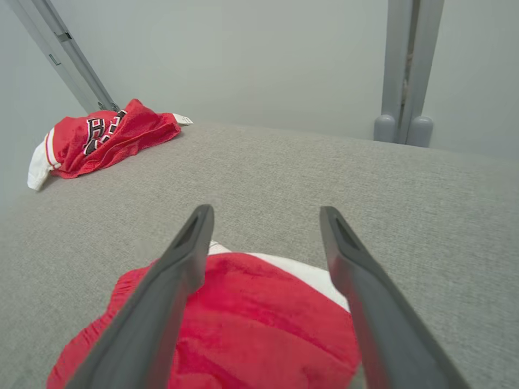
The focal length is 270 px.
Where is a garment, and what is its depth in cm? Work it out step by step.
Location: (88, 142)
Opposite edges: (31, 160), (172, 113)
Size in pixels = √((172 - 31)² + (160 - 113)²) = 149 px
True size ≈ 23.3 cm
Depth = focal length × true size / size in pixels = 270 × 23.3 / 149 = 42.2 cm
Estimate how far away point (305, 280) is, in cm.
15.3
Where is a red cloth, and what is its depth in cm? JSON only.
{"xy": [268, 337], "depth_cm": 13.8}
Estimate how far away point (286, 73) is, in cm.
60.6
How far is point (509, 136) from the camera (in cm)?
47.5
